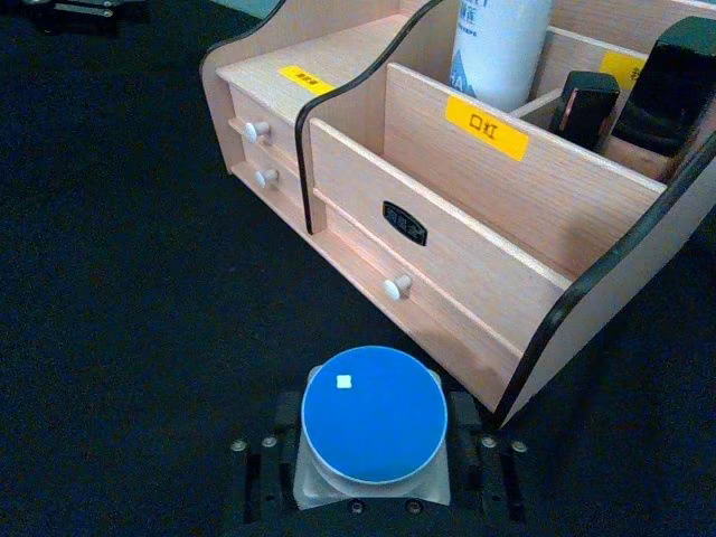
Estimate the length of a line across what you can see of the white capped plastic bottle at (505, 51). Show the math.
Actual size ~ 4.4 cm
Endpoints: (453, 44), (539, 57)
Apparent size = sqrt((539 - 453)**2 + (57 - 44)**2) = 87 px
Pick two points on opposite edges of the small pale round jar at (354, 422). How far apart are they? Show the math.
Actual size ~ 4.7 cm
Endpoints: (303, 422), (446, 422)
Apparent size = 446 - 303 = 143 px
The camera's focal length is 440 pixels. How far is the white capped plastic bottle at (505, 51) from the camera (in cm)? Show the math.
Depth = focal length * actual size / apparent size = 440 * 4.4 / 87 = 22.3 cm
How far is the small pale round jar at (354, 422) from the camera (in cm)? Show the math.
Depth = focal length * actual size / apparent size = 440 * 4.7 / 143 = 14.5 cm
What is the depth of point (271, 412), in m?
0.222
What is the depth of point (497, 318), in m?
0.191
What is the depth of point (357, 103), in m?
0.255
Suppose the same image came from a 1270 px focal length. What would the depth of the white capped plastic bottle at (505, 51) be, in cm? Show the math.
Depth = focal length * actual size / apparent size = 1270 * 4.4 / 87 = 64.2 cm
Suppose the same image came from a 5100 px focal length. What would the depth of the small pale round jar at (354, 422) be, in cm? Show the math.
Depth = focal length * actual size / apparent size = 5100 * 4.7 / 143 = 167.6 cm
